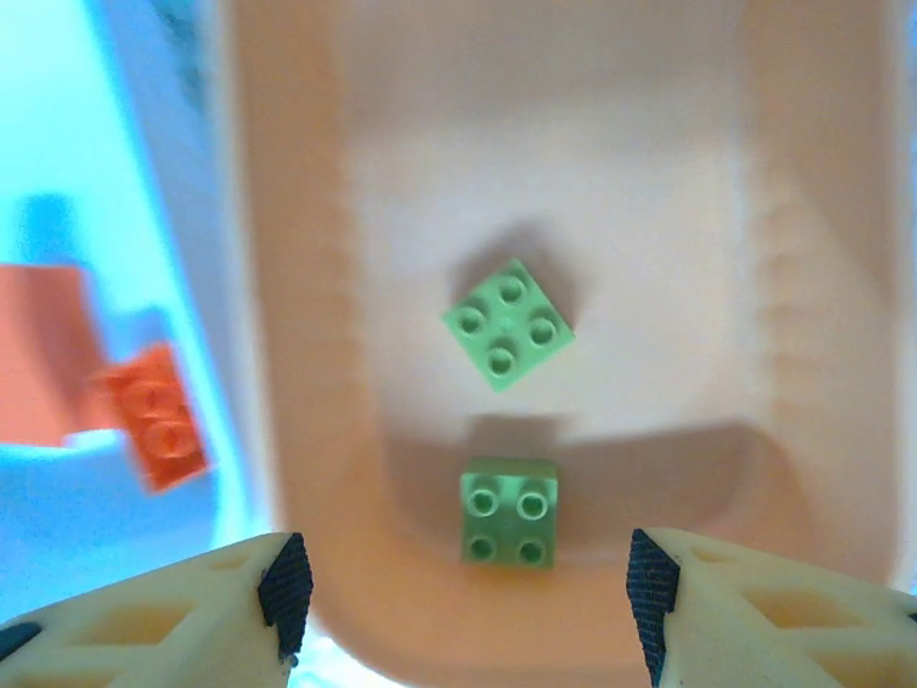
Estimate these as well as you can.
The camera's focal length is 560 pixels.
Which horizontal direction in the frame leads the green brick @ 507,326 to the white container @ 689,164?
right
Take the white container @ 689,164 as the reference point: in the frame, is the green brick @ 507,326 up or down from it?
down
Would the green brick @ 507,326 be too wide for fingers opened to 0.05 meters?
no
